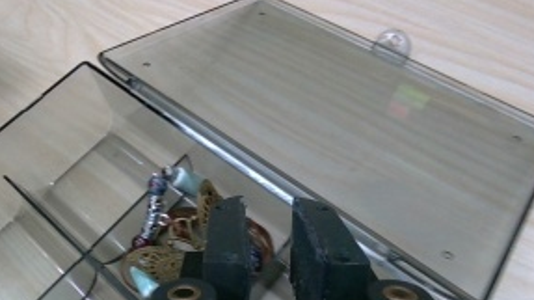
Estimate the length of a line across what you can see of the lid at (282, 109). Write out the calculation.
Actual size ~ 22.6 cm
Edges: (136, 41), (521, 220)
Size in pixels = sqrt((521 - 136)**2 + (220 - 41)**2) = 425 px
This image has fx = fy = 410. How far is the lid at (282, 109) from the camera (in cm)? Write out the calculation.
Depth = focal length * actual size / size in pixels = 410 * 22.6 / 425 = 21.8 cm
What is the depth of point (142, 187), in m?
0.200
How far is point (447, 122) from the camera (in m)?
0.199
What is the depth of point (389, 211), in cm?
18.1
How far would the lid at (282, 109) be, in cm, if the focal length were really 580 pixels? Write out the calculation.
Depth = focal length * actual size / size in pixels = 580 * 22.6 / 425 = 30.8 cm
